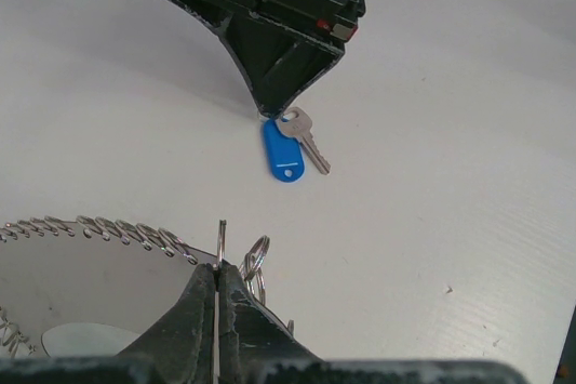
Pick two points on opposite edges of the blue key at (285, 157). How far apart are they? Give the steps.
Real size ≈ 3.7 cm
Edge pixels: (278, 129), (291, 181)
Apparent size = √((291 − 278)² + (181 − 129)²) = 54 px
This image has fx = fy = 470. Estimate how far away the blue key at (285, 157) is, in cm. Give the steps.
Distance from the camera = focal length × real size / apparent size = 470 × 3.7 / 54 = 32.2 cm
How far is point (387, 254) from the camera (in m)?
0.285
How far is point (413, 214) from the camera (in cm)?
29.6
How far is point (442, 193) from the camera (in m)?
0.302
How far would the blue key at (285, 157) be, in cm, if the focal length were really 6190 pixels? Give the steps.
Distance from the camera = focal length × real size / apparent size = 6190 × 3.7 / 54 = 424.1 cm
